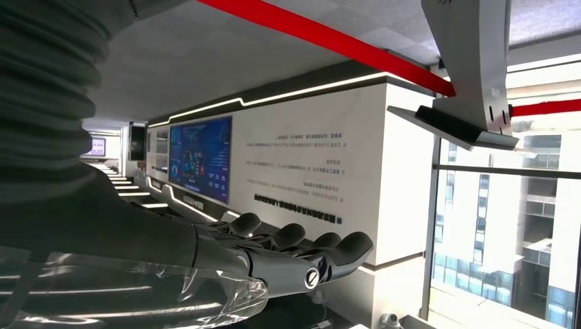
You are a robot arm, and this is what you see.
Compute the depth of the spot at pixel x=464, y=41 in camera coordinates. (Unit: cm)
94.0 centimeters
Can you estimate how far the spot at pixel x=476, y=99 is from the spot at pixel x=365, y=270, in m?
2.387 meters
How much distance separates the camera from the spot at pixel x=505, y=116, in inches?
39.1 inches
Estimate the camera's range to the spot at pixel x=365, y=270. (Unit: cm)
294.5 centimeters
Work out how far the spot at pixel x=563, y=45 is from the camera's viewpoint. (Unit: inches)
97.8 inches
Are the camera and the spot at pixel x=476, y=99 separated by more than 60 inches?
no
